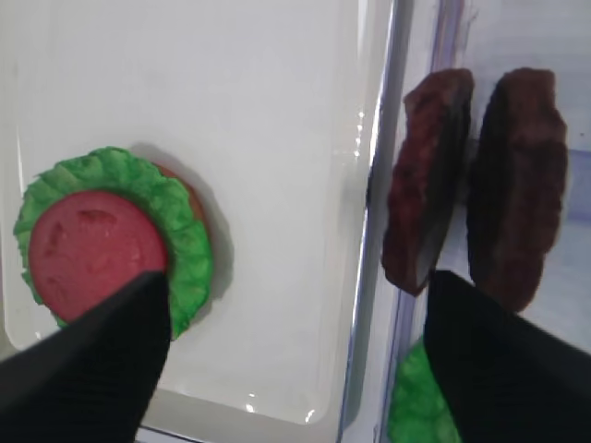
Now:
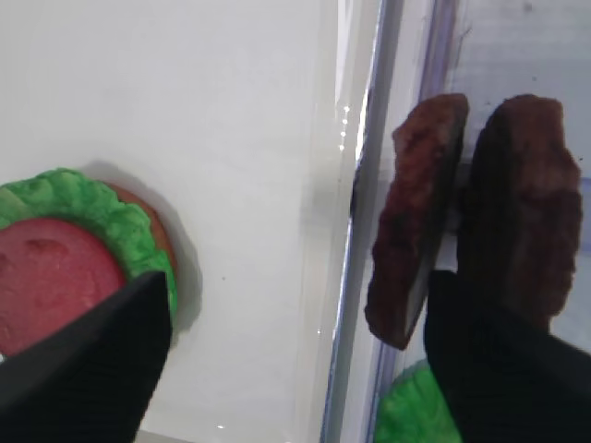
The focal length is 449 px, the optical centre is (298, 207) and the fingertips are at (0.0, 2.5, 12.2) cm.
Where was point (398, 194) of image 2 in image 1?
[408, 148]
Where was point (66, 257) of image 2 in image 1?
[114, 226]
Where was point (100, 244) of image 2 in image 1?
[144, 215]
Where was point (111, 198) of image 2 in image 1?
[154, 173]
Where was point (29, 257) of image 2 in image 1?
[81, 226]
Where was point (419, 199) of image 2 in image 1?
[426, 152]
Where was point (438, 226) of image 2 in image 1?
[446, 189]
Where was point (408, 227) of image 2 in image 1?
[417, 176]
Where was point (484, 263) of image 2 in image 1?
[487, 217]
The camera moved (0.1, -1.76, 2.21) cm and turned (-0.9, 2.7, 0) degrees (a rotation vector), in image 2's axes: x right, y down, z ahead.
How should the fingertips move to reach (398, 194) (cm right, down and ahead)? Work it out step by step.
Match in image 1: (408, 148)
Lens distortion: small
Corrected for the turn = (408, 148) rotated by (0.9, -2.7, 0) degrees = (386, 141)
Disparity in y = 141 − 194 = -53 px
Pixels from centre = 141 − 207 = -66 px
Depth = (focal length × move down − pixels from centre × move ahead) ÷ disparity = (449 × (-1.76) − (-66) × 2.21) ÷ (-53) = (-790.24 − (-145.86)) ÷ (-53) = -644.38 ÷ (-53) = 12.2 cm
Right of the camera = (x − centre x) × depth ÷ focal length = (398 − 298) × 12.2 ÷ 449 = 2.7 cm
Down from the camera = (y − centre y) × depth ÷ focal length = (194 − 207) × 12.2 ÷ 449 = -0.4 cm
From the fingertips = (right, down, depth) − fingertips = (2.7, -0.4, 12.2) − (0.0, 2.5, 12.2) = (2.7, -2.9, 0.0) cm
Between the fingers? no
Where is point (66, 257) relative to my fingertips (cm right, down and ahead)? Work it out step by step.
Match in image 1: (114, 226)
Lens distortion: small
Corrected for the turn = (114, 226) rotated by (0.9, -2.7, 0) degrees = (89, 219)
Disparity in y = 219 − 257 = -38 px
Pixels from centre = 219 − 207 = 12 px
Depth = (focal length × move down − pixels from centre × move ahead) ÷ disparity = (449 × (-1.76) − 12 × 2.21) ÷ (-38) = (-790.24 − 26.52) ÷ (-38) = -816.76 ÷ (-38) = 21.5 cm
Right of the camera = (x − centre x) × depth ÷ focal length = (66 − 298) × 21.5 ÷ 449 = -11.1 cm
Down from the camera = (y − centre y) × depth ÷ focal length = (257 − 207) × 21.5 ÷ 449 = 2.4 cm
From the fingertips = (right, down, depth) − fingertips = (-11.1, 2.4, 21.5) − (0.0, 2.5, 12.2) = (-11.1, -0.1, 9.3) cm
Between the fingers? no
